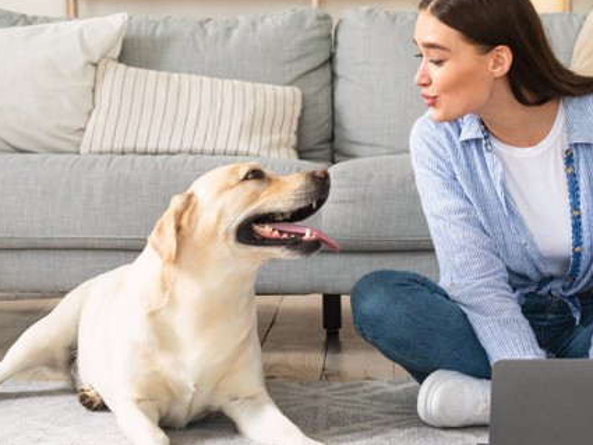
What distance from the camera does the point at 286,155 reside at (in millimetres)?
2949

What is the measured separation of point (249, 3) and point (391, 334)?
364 centimetres

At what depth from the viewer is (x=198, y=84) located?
9.96 feet

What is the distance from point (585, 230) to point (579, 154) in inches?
5.2

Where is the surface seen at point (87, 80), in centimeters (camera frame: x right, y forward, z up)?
(-56, 303, 38)

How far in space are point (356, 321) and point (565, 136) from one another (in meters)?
0.50

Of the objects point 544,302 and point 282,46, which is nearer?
point 544,302

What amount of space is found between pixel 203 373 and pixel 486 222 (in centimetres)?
56

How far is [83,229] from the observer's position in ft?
8.58

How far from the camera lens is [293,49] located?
10.5 ft

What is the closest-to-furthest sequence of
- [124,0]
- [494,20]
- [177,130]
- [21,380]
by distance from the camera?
[494,20] < [21,380] < [177,130] < [124,0]

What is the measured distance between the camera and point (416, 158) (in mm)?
2079

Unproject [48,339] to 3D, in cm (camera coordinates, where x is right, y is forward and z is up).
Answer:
(-49, 222, -23)

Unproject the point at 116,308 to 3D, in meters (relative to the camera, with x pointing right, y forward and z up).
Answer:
(-0.31, 1.98, -0.15)

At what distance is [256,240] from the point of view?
1.85 m

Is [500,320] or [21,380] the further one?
[21,380]

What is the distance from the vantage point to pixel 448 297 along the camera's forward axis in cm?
206

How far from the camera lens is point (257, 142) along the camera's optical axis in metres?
2.92

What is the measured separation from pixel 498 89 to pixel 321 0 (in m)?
3.52

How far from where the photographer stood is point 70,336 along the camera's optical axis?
88.0 inches

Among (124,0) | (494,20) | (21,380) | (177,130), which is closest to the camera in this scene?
(494,20)

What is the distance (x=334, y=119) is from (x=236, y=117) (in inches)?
15.0

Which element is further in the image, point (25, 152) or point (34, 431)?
point (25, 152)
